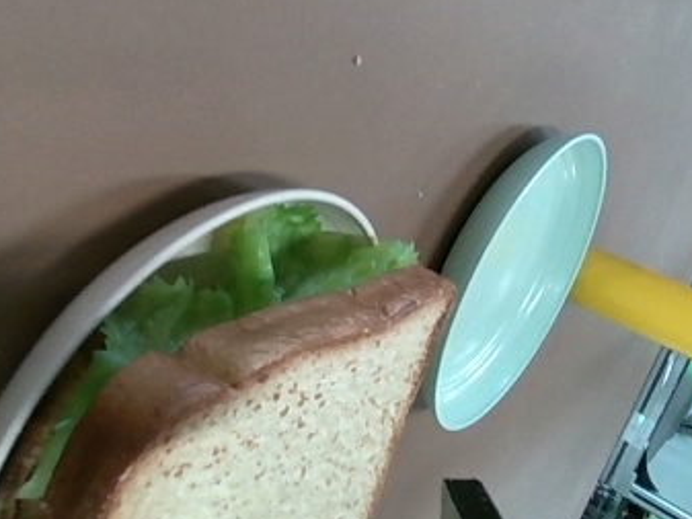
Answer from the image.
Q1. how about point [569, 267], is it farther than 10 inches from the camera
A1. Yes

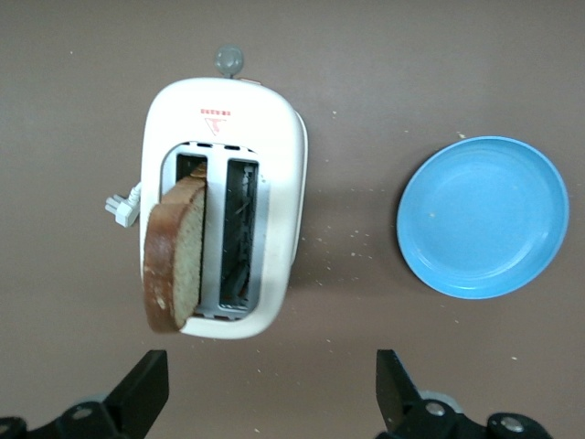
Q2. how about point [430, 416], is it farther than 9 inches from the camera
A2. No

